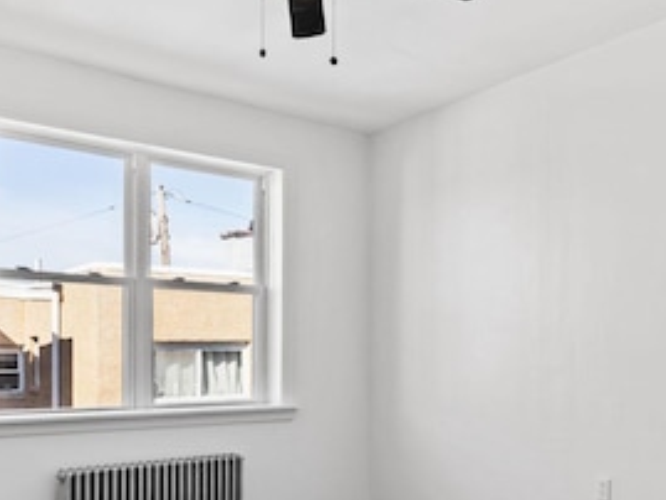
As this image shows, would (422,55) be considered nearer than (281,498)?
Yes

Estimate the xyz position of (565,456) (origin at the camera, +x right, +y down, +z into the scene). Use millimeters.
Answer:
(1144, 1014, 3854)

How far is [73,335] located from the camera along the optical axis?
4.38 metres

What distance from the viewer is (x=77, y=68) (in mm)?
4399

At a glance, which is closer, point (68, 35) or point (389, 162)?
point (68, 35)

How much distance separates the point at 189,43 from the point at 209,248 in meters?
1.29

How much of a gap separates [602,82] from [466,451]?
207cm

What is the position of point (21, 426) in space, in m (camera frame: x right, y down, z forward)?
(-1.48, 0.86, 4.02)

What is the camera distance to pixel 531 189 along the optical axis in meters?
4.19

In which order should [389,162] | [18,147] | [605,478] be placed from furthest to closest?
[389,162], [18,147], [605,478]

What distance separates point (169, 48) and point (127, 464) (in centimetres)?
209

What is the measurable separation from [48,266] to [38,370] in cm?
53

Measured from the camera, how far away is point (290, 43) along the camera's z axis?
13.2 ft

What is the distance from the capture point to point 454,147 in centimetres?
474

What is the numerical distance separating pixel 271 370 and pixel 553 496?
1898mm

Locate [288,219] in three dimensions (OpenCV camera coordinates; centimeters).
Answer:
(-26, -17, 507)

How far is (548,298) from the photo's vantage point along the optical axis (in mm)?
4032

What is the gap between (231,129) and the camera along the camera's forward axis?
4915 mm

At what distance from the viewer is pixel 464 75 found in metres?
4.34

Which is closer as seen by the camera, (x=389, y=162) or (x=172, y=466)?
(x=172, y=466)

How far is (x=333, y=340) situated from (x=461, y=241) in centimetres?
110

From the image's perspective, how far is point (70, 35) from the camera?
4.03 m

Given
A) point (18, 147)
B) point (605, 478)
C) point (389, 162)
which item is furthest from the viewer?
point (389, 162)
